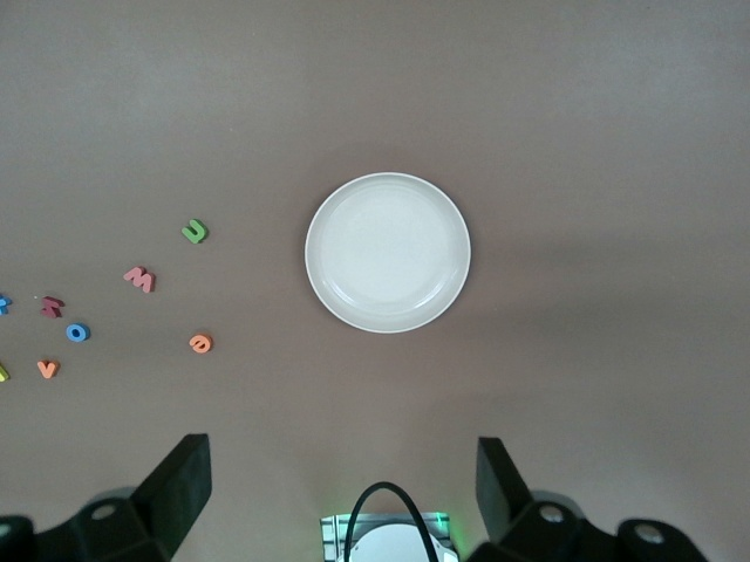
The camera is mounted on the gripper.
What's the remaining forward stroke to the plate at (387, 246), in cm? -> 40.6 cm.
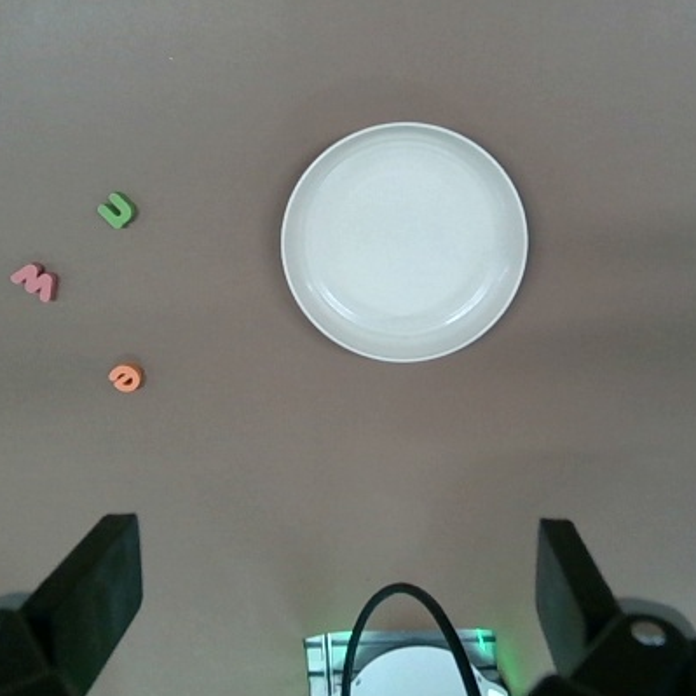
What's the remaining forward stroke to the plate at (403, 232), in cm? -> 40.6 cm.
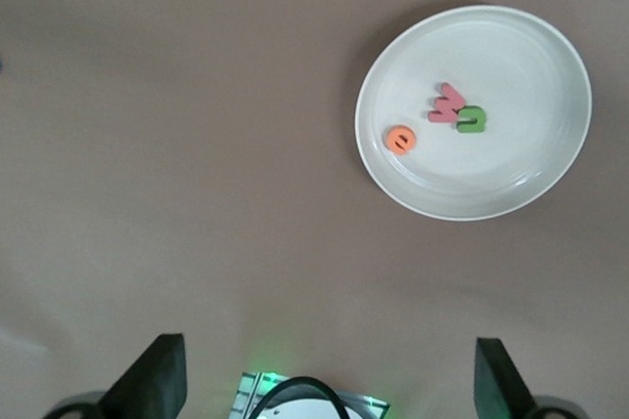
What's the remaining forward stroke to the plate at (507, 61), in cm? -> 25.8 cm.
